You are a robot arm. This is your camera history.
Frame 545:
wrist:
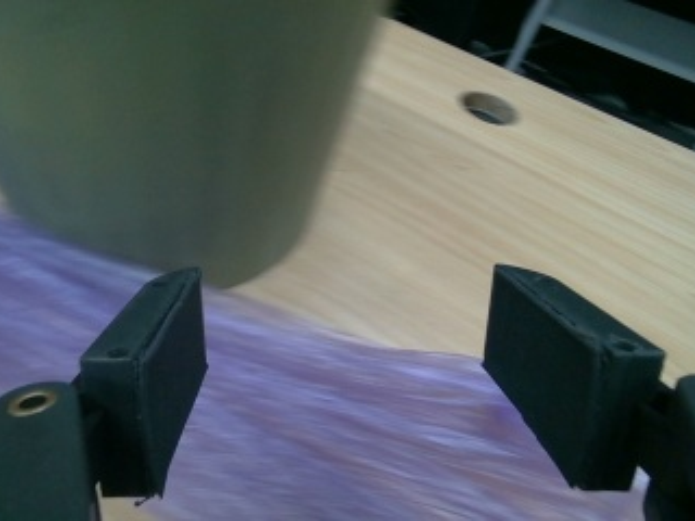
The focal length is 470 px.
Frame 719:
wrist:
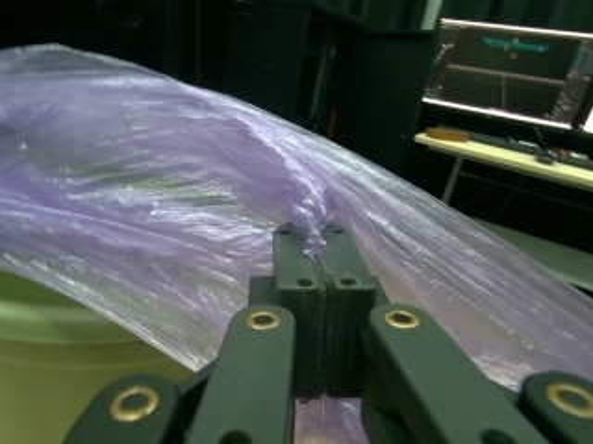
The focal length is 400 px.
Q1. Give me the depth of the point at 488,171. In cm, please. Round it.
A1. 188cm

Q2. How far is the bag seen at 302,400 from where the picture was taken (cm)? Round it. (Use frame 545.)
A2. 20cm

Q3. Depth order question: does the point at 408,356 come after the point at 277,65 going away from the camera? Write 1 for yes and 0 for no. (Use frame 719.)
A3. 0

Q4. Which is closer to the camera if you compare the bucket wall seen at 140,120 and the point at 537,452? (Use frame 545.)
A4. The bucket wall seen at 140,120

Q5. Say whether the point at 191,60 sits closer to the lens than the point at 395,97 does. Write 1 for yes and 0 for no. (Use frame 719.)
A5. 1

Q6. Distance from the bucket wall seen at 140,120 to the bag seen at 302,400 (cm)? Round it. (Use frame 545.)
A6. 13cm

